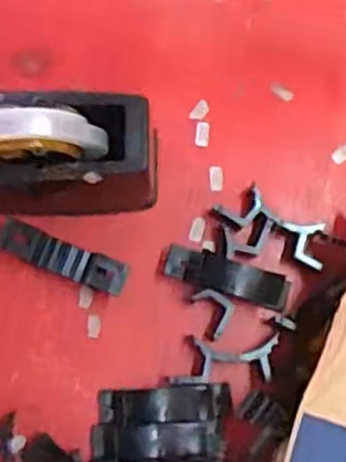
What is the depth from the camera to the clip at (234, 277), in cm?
58.8
